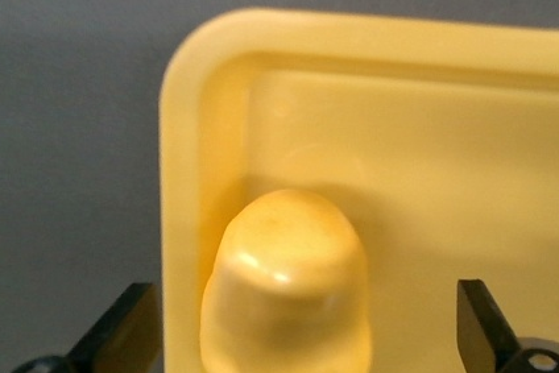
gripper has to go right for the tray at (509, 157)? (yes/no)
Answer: Yes
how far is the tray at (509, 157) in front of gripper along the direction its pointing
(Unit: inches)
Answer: Looks like 1.6in.
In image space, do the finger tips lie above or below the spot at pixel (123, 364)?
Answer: In the frame, the finger tips are above the spot at pixel (123, 364).
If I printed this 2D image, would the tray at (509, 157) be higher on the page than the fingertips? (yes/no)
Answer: Yes.
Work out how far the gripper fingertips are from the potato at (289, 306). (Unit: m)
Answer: Estimated at 0.008m.
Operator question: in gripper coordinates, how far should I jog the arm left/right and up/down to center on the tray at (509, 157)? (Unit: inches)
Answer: Move the gripper 3.0in to the right and 1.8in up.
